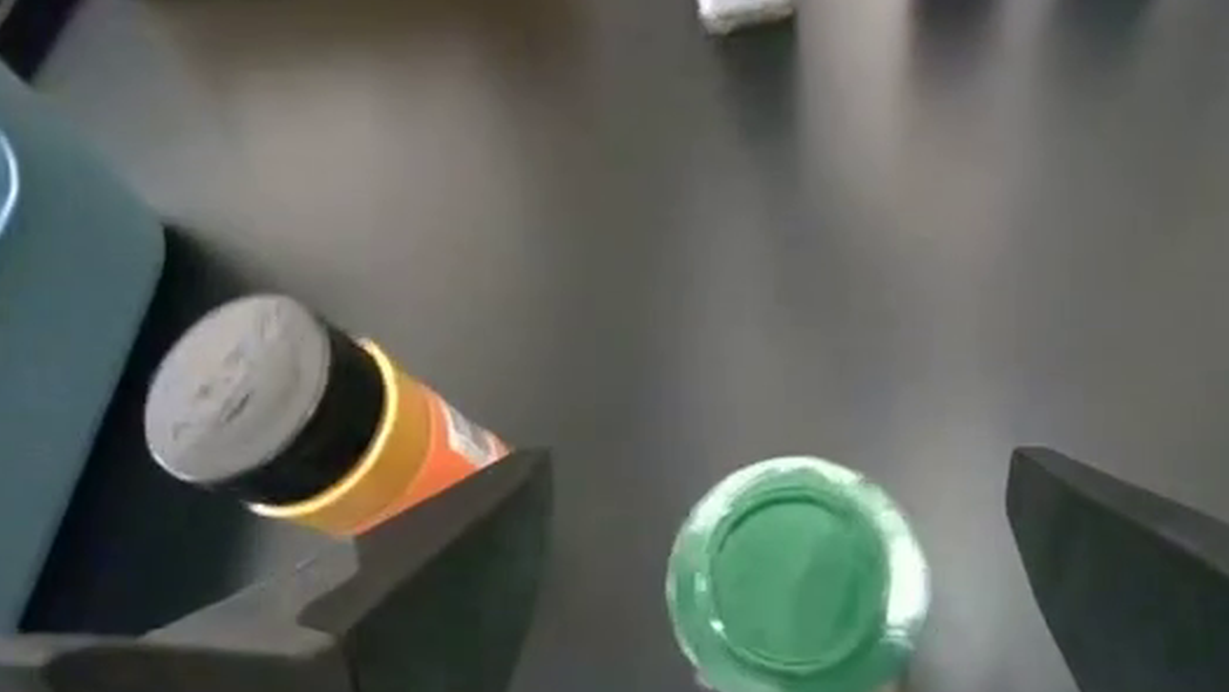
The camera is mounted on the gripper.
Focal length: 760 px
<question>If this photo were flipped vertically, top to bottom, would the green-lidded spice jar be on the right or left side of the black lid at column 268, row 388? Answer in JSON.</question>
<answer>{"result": "right"}</answer>
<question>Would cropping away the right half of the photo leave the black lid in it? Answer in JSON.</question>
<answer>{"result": "yes"}</answer>
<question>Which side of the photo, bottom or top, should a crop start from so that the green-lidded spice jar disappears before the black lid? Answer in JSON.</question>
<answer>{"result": "bottom"}</answer>
